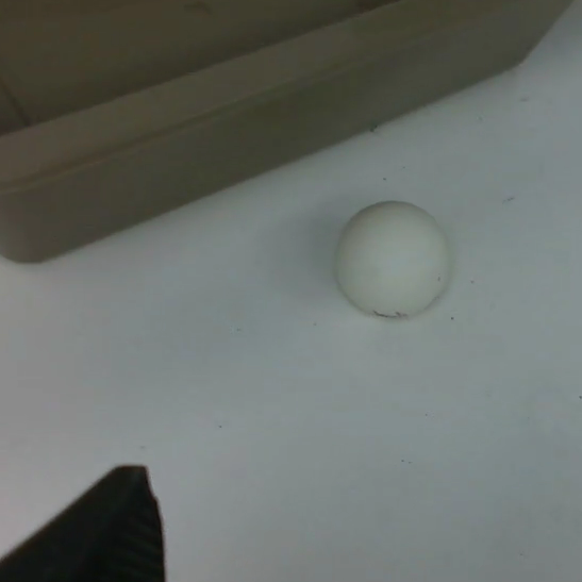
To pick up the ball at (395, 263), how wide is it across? 3.9 centimetres
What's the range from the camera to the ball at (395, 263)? 31.2 centimetres
